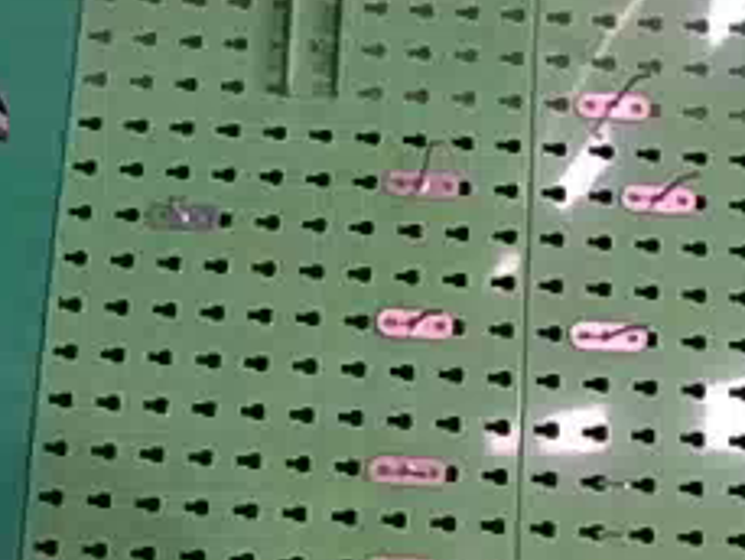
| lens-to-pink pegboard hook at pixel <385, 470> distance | 708mm |
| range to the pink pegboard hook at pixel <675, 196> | 729mm |
